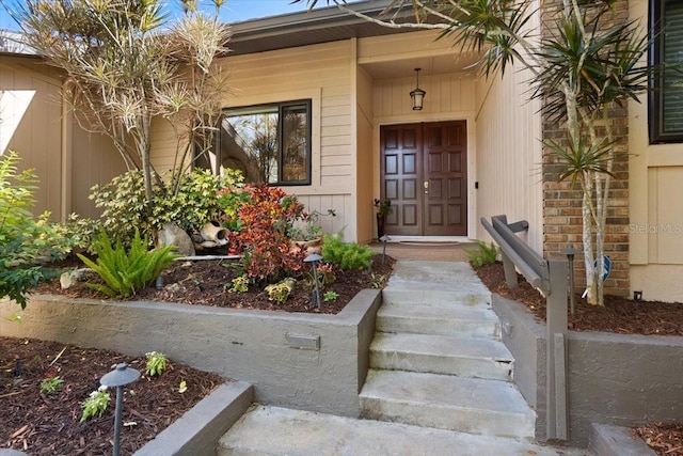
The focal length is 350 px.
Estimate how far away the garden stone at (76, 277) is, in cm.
312.7
